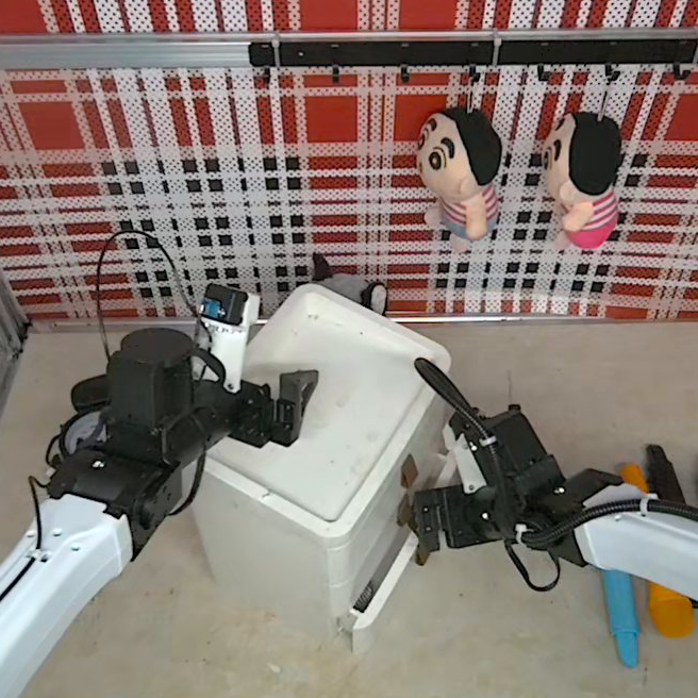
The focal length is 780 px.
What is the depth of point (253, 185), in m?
1.10
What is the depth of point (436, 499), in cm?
85.1
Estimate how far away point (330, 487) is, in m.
0.76
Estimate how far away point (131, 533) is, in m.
0.57
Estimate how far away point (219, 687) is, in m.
0.88
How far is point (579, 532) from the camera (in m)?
0.65
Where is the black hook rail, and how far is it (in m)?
(677, 52), 0.906 m
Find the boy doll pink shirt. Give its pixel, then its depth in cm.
(584, 150), 95.4 cm
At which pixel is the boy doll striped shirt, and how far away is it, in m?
(460, 150), 0.929 m
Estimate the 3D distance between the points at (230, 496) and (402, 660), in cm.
31.2
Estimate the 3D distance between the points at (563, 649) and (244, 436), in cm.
46.6
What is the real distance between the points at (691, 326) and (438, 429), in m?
0.59
